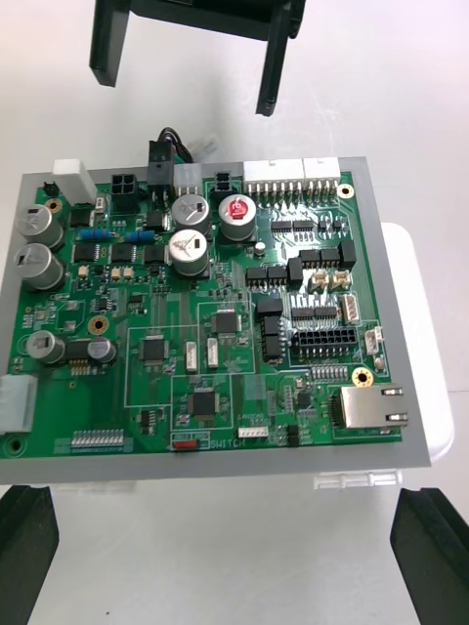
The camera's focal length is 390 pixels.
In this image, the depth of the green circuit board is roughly 17.1 centimeters.
